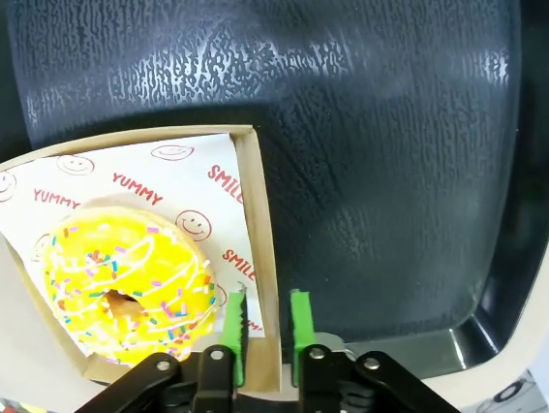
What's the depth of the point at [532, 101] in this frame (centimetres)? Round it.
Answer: 14 centimetres
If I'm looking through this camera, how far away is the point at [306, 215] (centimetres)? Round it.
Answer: 17 centimetres
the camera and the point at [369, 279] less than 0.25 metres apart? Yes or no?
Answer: Yes
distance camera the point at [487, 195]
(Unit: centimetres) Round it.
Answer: 16 centimetres
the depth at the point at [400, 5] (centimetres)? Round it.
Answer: 13 centimetres
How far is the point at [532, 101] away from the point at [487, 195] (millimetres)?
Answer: 56 millimetres
